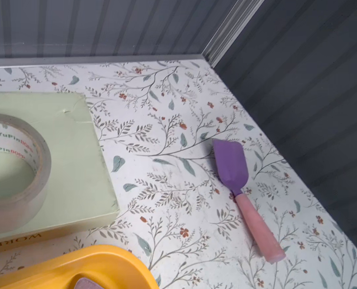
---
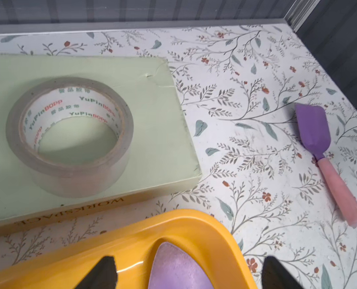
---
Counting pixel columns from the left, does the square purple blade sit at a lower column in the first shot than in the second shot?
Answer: Yes
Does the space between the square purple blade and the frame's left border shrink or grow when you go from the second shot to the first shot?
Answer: Shrink
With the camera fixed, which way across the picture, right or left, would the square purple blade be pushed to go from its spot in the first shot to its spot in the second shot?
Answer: Right
